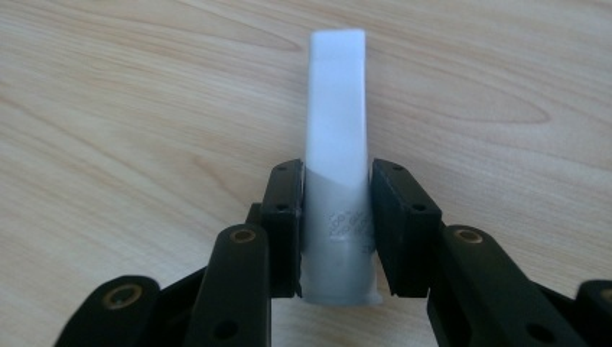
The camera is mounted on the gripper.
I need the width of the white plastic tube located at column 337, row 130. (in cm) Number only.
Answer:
1.9
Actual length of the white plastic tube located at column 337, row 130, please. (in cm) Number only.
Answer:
8.5
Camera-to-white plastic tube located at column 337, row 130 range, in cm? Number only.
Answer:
9.8
